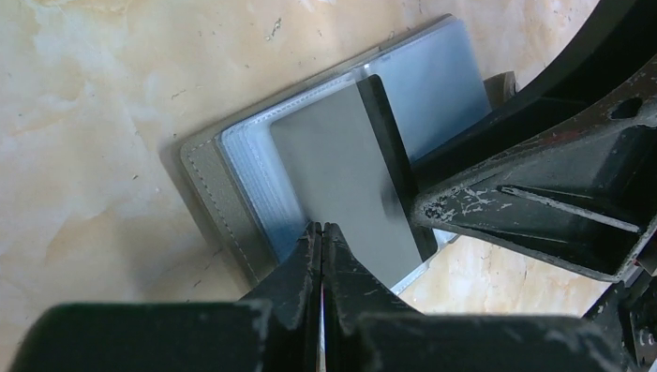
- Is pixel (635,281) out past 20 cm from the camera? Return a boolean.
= true
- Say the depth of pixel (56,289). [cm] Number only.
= 11.2
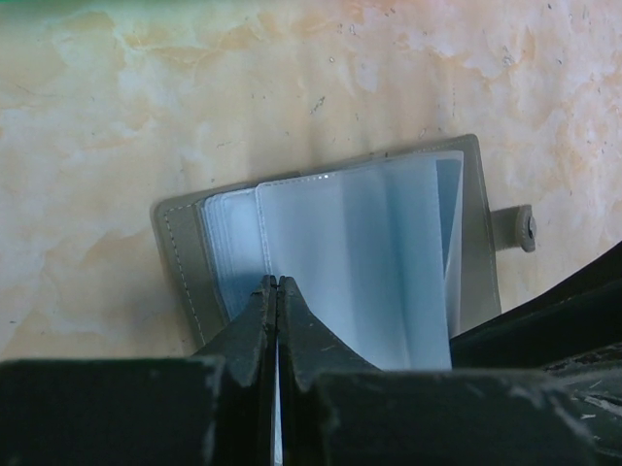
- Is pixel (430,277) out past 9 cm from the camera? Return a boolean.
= true
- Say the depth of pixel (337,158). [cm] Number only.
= 17.8
